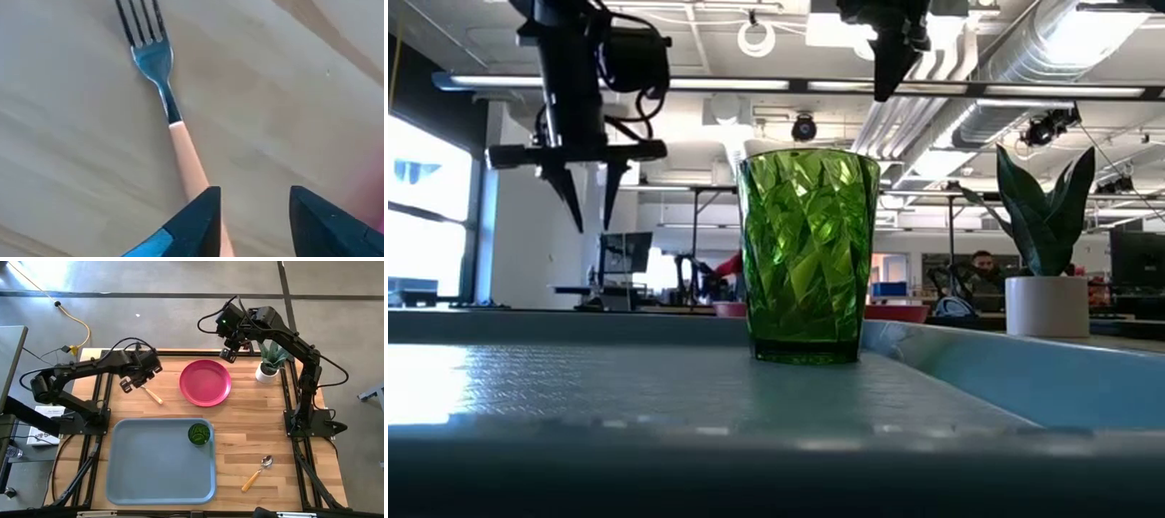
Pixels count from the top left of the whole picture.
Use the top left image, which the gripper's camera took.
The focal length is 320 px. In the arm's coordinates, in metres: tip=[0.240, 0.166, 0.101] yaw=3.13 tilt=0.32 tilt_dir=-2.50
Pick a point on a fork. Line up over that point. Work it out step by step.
Fork: pixel (165, 105)
Where the gripper would land: (202, 148)
Offset right in the image ≈ -0.023 m
Offset up in the image ≈ 0.030 m
Image right, in the arm's axes = (cos(yaw), sin(yaw)) = (cos(3.13), sin(3.13)) = (-1.000, 0.012)
Image up, in the arm's axes = (-sin(yaw), cos(yaw)) = (-0.012, -1.000)
Move = offset right × image right + offset up × image up = -0.023 × (-1.000, 0.012) + 0.030 × (-0.012, -1.000) = (0.023, -0.030) m
New position = tip + move = (0.240, 0.166) + (0.023, -0.030) = (0.263, 0.136) m
Distance to move = √(0.023² + (-0.030)²) = 0.038 m
Lined up before the move (within 0.02 m)? 0.038 ≥ 0.02, so no
